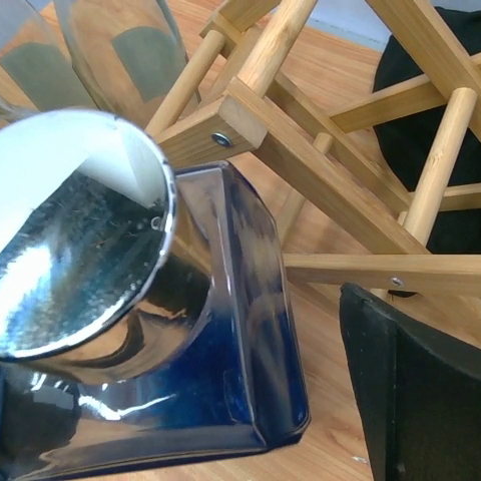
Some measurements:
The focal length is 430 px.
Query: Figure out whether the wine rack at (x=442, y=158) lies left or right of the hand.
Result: Right
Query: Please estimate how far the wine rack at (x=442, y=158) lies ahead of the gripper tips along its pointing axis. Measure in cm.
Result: 9 cm
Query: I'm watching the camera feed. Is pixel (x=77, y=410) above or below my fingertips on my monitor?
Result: Below
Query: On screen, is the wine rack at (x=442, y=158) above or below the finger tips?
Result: Above
